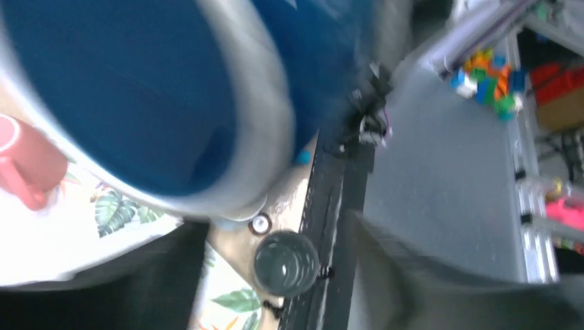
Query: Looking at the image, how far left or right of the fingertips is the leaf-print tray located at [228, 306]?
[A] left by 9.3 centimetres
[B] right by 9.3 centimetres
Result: A
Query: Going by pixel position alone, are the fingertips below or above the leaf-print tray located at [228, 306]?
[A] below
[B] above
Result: B
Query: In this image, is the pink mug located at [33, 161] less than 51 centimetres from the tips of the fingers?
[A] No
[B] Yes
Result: B
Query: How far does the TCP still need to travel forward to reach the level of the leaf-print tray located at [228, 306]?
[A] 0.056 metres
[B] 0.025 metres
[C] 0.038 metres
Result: A
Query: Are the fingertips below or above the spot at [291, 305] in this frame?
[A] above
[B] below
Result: A
